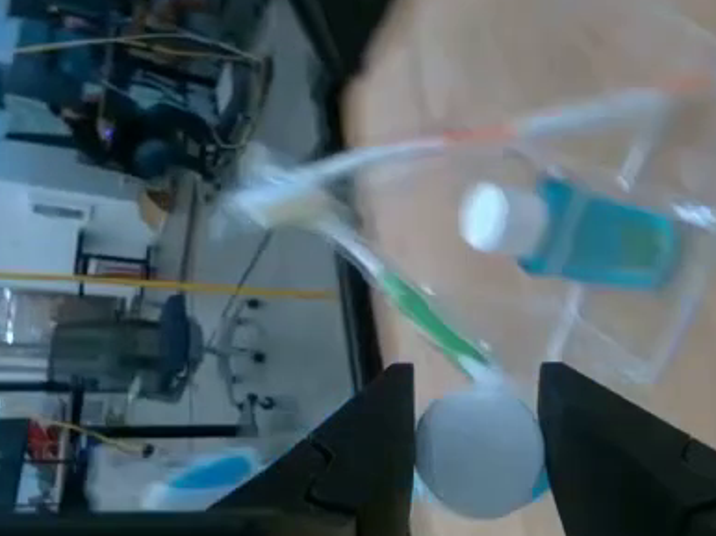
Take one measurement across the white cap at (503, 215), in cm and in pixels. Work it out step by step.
True span ≈ 2.1 cm
Endpoints: (495, 250), (510, 189)
Apparent span = sqrt((510 - 495)^2 + (250 - 189)^2) = 63 px
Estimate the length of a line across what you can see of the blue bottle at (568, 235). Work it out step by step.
True span ≈ 3.2 cm
Endpoints: (554, 274), (585, 189)
Apparent span = sqrt((585 - 554)^2 + (274 - 189)^2) = 90 px
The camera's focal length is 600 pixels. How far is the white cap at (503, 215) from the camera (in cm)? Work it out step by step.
Depth = focal length * true span / apparent span = 600 * 2.1 / 63 = 20.0 cm
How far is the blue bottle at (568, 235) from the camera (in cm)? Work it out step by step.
Depth = focal length * true span / apparent span = 600 * 3.2 / 90 = 21.3 cm
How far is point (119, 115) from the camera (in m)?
4.11
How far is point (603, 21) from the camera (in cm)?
29.8
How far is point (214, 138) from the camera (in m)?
4.35
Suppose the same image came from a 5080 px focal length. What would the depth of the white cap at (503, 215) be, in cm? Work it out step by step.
Depth = focal length * true span / apparent span = 5080 * 2.1 / 63 = 169.3 cm
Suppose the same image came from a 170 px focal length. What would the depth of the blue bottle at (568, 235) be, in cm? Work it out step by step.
Depth = focal length * true span / apparent span = 170 * 3.2 / 90 = 6.0 cm
